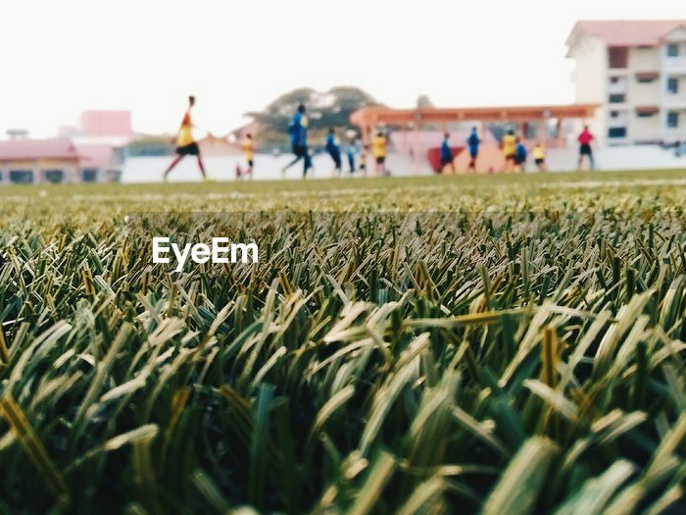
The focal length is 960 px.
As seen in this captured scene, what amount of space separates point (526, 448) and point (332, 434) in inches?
14.6

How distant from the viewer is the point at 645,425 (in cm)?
103

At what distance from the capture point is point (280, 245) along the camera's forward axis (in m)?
2.85

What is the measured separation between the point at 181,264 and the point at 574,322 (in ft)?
3.28

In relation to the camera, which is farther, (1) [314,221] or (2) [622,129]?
(2) [622,129]

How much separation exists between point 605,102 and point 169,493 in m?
72.7

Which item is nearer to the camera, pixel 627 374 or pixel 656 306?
pixel 627 374

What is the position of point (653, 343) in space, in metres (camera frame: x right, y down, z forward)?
(0.37, 0.10, 1.17)

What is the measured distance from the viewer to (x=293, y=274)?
2.01 metres

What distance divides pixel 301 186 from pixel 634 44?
198ft

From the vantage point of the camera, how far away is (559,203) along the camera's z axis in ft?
20.6

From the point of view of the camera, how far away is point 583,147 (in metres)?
33.0

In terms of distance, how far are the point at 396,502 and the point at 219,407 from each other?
350 mm

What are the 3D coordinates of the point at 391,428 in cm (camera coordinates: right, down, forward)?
(5, 19, 105)

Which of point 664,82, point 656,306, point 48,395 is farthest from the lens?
point 664,82

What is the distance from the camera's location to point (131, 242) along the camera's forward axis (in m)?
3.13

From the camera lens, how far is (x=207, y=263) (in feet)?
7.44

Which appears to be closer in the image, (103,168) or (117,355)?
(117,355)

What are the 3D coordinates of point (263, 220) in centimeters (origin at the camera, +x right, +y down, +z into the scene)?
(-38, -18, 455)

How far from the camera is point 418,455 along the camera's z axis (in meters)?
0.85

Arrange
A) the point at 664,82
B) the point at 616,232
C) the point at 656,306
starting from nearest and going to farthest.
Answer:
the point at 656,306
the point at 616,232
the point at 664,82

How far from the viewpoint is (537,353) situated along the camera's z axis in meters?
1.20

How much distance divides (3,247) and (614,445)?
247 cm
